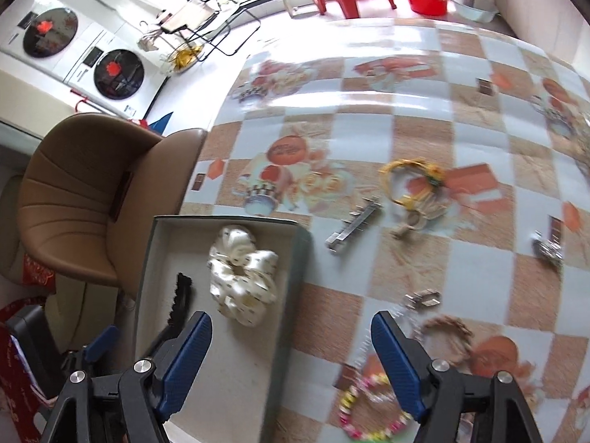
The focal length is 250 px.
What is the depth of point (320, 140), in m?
0.256
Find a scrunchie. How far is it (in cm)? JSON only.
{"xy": [244, 294], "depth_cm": 21.3}
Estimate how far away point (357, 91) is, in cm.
24.6
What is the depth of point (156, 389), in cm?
6.5
